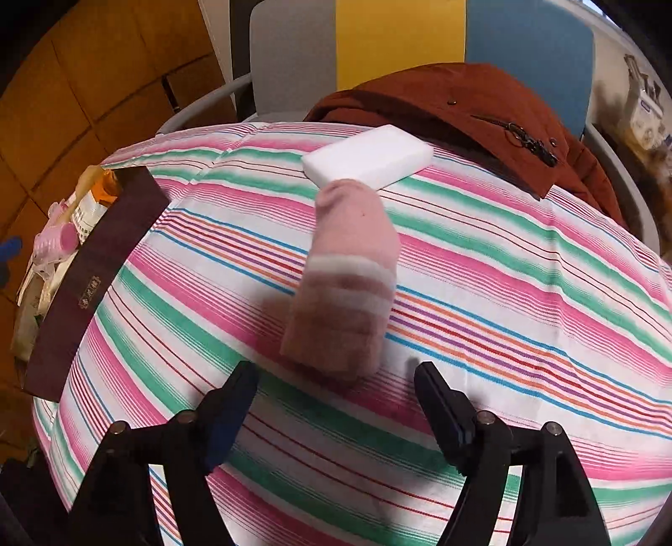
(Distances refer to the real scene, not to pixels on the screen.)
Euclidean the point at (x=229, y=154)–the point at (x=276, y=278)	205 mm
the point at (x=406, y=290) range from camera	147 mm
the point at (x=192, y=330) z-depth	150 mm
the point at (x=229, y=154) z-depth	258 mm
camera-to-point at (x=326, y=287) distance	115 mm
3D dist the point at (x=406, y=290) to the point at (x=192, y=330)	137 mm
